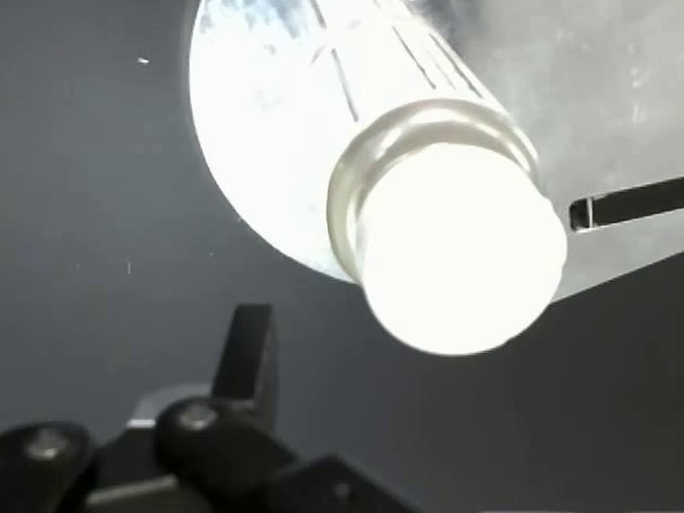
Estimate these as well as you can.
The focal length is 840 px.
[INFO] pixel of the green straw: No green straw in view
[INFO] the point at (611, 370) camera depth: 34.6 cm
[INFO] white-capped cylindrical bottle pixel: (451, 208)
